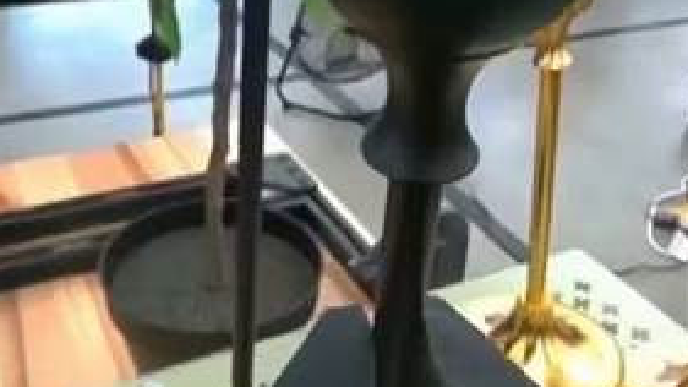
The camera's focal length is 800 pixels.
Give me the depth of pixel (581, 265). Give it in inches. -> 13.8 inches
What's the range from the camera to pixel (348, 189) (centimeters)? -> 232.3 centimeters
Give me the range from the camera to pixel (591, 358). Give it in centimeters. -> 28.3 centimeters
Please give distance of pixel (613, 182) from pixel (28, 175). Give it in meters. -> 2.089 meters
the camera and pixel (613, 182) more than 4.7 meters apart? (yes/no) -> no
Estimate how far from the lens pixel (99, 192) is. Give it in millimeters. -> 625 millimeters
